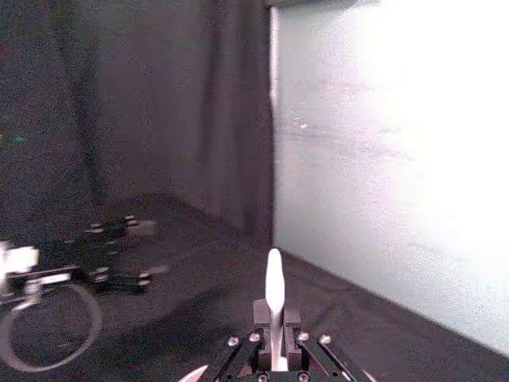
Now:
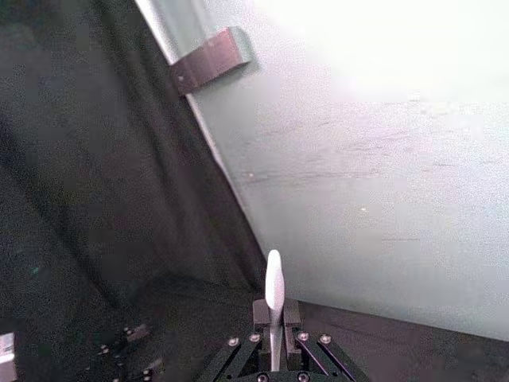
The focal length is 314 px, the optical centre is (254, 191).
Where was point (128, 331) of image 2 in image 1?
[131, 220]
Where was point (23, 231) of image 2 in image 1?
[37, 73]
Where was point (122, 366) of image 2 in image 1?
[115, 257]
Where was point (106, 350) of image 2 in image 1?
[98, 230]
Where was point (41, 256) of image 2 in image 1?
[46, 111]
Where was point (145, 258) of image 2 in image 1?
[154, 168]
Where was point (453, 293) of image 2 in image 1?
[475, 331]
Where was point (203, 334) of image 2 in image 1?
[205, 264]
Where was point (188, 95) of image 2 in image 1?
[273, 8]
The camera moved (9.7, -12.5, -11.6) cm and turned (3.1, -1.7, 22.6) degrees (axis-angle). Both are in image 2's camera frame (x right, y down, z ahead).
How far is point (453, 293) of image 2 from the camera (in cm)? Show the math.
Same point in image 1: (475, 331)
Lens distortion: small
With the camera's turn undone = (475, 331) rotated by (-3.1, 1.7, -22.6) degrees = (535, 252)
Disparity in x = 535 − 453 = 82 px
Pixels from centre = 535 − 254 = 281 px
Depth = (focal length × move right − pixels from centre × move ahead) ÷ disparity = (314 × 9.7 − 281 × (-11.6)) ÷ 82 = (3045.8 − (-3259.6)) ÷ 82 = 6305.4 ÷ 82 = 76.9 cm
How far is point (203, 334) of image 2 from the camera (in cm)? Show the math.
Same point in image 1: (205, 264)
Lens distortion: small
With the camera's turn undone = (205, 264) rotated by (-3.1, 1.7, -22.6) degrees = (249, 293)
Disparity in x = 249 − 203 = 46 px
Pixels from centre = 249 − 254 = -5 px
Depth = (focal length × move right − pixels from centre × move ahead) ÷ disparity = (314 × 9.7 − (-5) × (-11.6)) ÷ 46 = (3045.8 − 58) ÷ 46 = 2987.8 ÷ 46 = 65.0 cm
